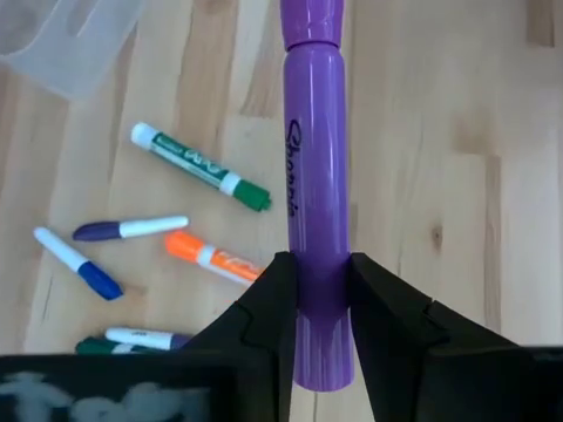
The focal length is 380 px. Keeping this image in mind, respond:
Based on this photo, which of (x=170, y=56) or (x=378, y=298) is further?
(x=170, y=56)

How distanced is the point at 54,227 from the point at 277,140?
19.0 cm

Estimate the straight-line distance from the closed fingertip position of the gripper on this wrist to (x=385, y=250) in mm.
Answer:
188

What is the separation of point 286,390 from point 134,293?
0.812 ft

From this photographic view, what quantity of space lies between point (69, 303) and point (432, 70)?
1.116 feet

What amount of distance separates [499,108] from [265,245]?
0.215 metres

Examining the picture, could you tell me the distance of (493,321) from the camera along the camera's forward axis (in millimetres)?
272

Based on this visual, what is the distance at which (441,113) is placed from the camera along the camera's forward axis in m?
0.299

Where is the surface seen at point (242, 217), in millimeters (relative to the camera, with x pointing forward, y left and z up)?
(297, 30, -5)

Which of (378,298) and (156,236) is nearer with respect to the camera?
(378,298)

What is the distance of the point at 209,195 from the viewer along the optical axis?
30.1cm

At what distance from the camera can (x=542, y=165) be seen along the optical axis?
28.7 cm

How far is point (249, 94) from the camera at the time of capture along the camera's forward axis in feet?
1.026

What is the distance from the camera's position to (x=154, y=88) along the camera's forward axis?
319mm

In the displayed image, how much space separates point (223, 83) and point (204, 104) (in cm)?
2.4

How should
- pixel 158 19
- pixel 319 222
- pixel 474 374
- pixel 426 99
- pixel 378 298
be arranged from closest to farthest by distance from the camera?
1. pixel 474 374
2. pixel 378 298
3. pixel 319 222
4. pixel 426 99
5. pixel 158 19

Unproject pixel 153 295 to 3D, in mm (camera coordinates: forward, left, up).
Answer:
(292, 97, -64)

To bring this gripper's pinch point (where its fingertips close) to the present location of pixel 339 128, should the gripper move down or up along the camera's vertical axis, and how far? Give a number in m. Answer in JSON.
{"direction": "up", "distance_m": 0.039}

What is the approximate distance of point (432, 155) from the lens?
294 millimetres

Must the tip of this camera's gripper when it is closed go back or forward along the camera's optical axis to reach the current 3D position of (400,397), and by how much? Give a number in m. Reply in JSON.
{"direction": "back", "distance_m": 0.041}

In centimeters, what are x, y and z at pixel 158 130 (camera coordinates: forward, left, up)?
(31.3, 10.0, 6.6)

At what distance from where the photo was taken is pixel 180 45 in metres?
0.324

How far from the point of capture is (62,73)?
11.11 inches

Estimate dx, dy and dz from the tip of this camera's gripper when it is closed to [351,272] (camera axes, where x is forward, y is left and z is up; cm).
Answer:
(-1.3, -0.4, 0.2)

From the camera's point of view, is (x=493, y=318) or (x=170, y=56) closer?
(x=493, y=318)

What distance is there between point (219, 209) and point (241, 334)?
241 mm

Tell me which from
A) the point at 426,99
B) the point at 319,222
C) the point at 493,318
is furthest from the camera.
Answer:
the point at 426,99
